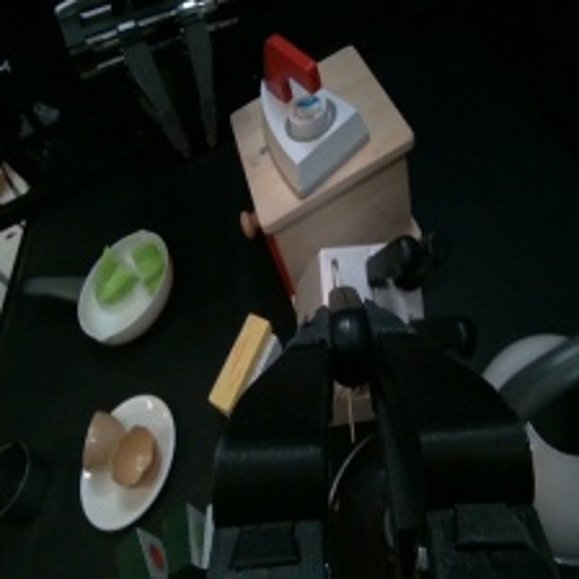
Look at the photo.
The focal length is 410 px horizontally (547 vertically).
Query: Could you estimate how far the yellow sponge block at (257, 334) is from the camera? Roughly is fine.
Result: The yellow sponge block at (257, 334) sits about 39 centimetres away.
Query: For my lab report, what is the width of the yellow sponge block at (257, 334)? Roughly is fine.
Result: About 3 centimetres, judging by the image.
